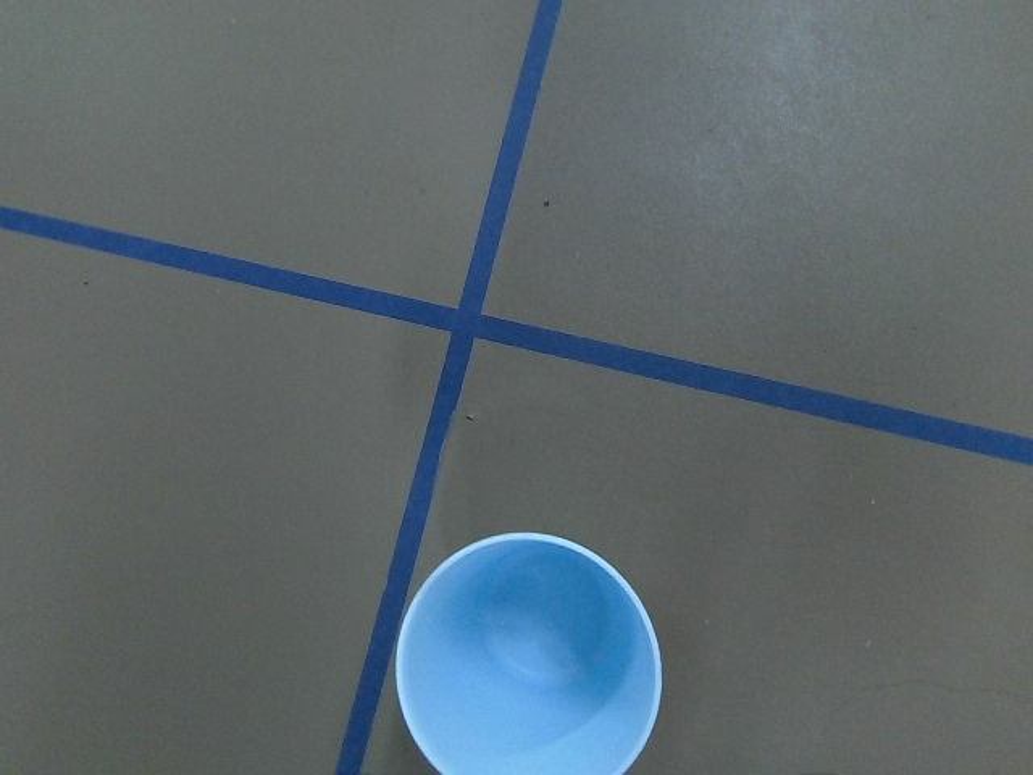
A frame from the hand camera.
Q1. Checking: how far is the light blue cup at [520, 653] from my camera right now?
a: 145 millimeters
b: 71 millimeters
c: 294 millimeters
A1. c

